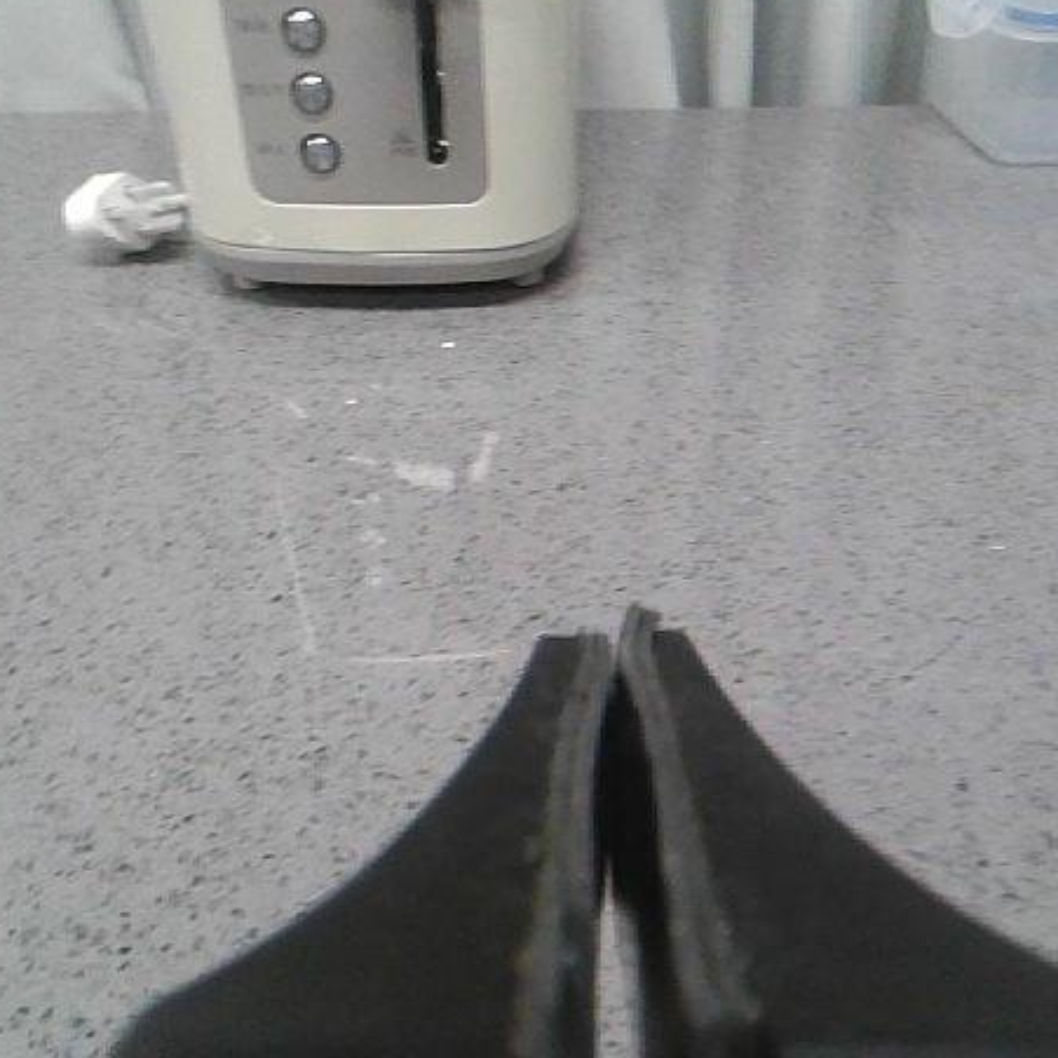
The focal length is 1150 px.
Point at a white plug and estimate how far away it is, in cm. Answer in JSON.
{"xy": [120, 212], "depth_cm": 46.1}
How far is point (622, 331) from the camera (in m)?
0.430
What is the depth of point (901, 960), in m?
0.064
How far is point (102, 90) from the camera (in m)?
0.634
